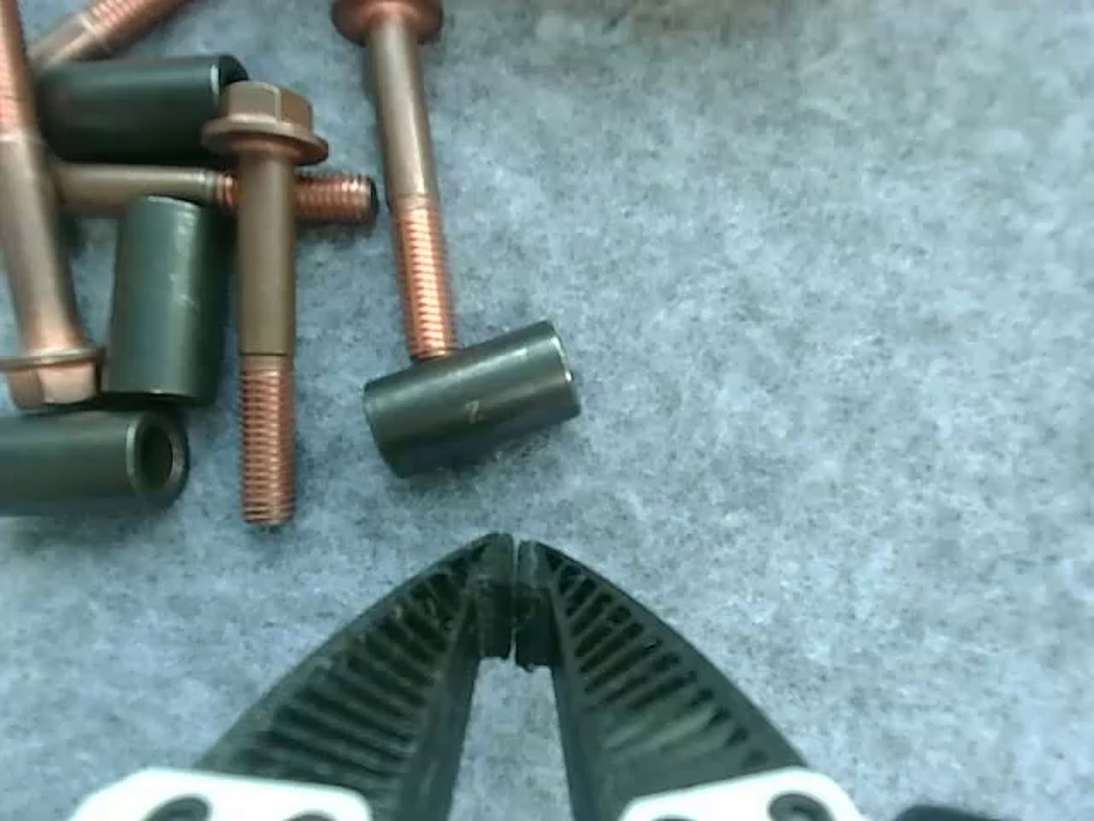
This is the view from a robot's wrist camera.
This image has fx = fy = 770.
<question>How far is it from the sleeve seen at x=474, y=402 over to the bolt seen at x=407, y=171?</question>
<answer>5 cm</answer>
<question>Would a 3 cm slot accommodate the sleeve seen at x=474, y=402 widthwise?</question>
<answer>Yes</answer>
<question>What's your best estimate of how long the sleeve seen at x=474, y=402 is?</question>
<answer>3 cm</answer>
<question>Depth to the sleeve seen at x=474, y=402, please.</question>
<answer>13 cm</answer>
